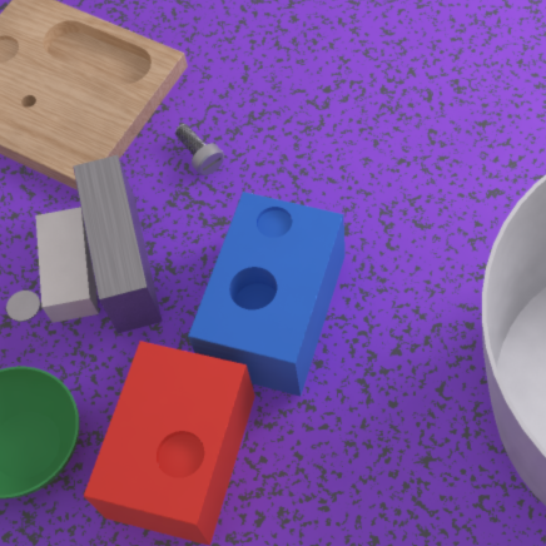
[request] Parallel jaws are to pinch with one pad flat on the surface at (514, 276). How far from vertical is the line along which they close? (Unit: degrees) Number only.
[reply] 80
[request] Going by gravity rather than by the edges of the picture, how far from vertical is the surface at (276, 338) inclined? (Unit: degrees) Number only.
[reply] 90
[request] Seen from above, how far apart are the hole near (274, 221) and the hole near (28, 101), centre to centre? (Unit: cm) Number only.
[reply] 23
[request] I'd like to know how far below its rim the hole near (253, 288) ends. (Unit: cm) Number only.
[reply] 2
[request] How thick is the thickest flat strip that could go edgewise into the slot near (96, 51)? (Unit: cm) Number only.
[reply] 4
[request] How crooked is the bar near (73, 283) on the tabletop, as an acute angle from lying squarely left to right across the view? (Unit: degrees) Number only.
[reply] 80
